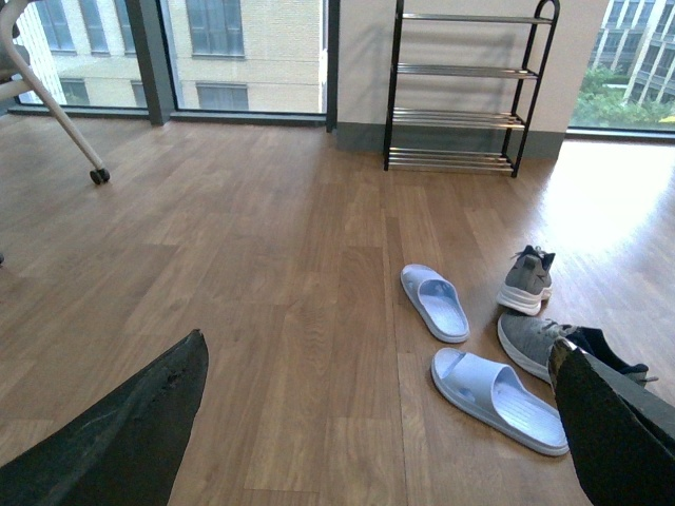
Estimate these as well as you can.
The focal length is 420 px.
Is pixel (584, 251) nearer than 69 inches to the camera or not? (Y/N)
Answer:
Y
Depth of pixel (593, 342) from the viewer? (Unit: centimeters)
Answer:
Roughly 75.9 centimeters from the viewpoint.
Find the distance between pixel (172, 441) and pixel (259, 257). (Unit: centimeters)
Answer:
100.3 centimeters
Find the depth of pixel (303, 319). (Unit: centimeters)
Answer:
Roughly 87.4 centimeters.
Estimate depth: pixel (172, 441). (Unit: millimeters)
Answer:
It's roughly 84 millimeters from the lens.
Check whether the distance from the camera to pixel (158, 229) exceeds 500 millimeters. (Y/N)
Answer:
Y
